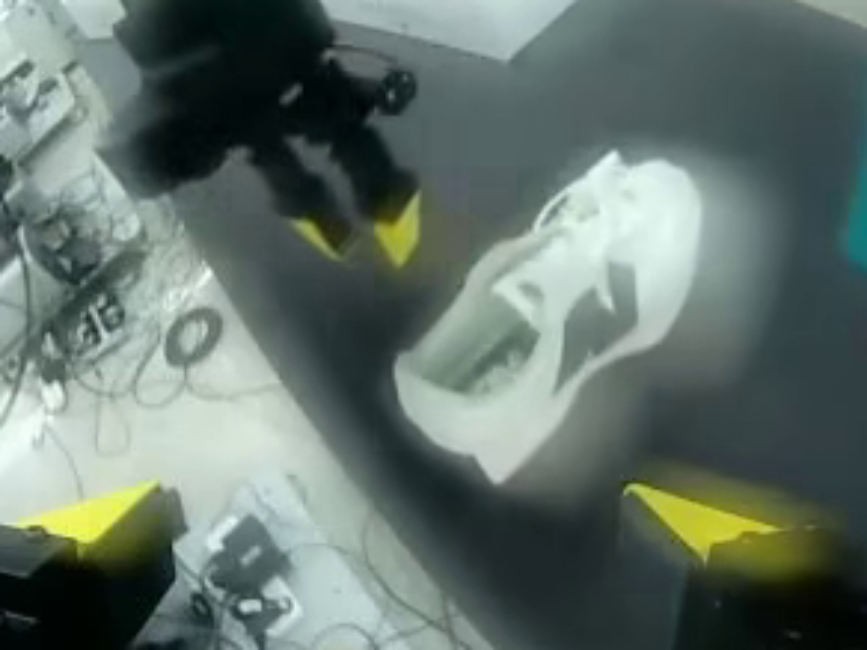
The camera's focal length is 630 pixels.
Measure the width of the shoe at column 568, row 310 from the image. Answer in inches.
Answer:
4.7 in
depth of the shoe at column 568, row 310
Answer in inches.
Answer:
15.4 in
